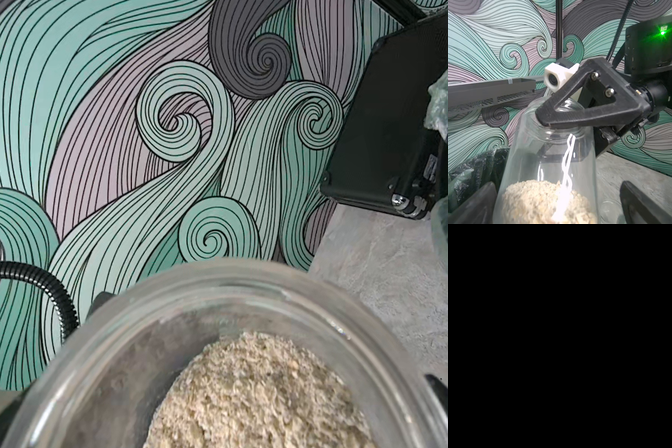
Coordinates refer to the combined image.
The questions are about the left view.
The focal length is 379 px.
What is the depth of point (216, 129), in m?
0.684
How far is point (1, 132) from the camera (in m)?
0.582
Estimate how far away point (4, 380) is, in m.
0.630
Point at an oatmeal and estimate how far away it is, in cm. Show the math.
Location: (262, 430)
Edge pixels: (150, 427), (367, 427)
Size in pixels = 367 - 150 = 217 px
Actual size ≈ 4.5 cm
Distance from the camera = focal length × actual size / size in pixels = 379 × 4.5 / 217 = 7.9 cm
